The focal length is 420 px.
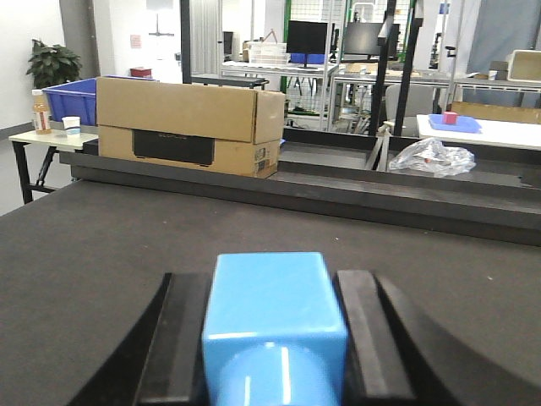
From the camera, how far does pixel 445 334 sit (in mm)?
81

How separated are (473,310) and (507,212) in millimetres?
297

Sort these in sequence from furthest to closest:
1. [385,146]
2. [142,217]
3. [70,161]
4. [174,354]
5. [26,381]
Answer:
1. [385,146]
2. [70,161]
3. [142,217]
4. [26,381]
5. [174,354]

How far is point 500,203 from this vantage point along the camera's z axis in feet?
3.513

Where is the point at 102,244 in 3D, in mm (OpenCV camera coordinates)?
(-342, 114, 861)

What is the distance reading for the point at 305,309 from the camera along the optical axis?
8.9 cm

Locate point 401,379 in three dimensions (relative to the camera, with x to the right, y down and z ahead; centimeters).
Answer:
(2.3, 3.4, 7.5)

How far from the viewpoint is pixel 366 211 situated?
0.982m

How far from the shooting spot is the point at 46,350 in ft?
1.912

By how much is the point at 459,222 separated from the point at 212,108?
0.636 m

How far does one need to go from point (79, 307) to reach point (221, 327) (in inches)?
26.66

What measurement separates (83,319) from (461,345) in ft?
2.210

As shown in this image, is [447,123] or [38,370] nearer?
[38,370]

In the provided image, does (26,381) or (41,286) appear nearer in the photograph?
(26,381)

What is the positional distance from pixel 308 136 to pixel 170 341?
1.744 m

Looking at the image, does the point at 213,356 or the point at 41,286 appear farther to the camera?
the point at 41,286

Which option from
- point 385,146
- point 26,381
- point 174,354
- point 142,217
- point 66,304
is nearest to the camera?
point 174,354

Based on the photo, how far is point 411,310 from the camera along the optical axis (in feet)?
0.292

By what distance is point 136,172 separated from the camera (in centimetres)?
112.7

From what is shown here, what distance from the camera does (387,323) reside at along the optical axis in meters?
0.089

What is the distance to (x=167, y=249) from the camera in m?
0.846

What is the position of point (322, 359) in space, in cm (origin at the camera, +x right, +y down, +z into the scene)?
(1.0, 3.3, 8.2)

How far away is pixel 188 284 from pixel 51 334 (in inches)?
24.44
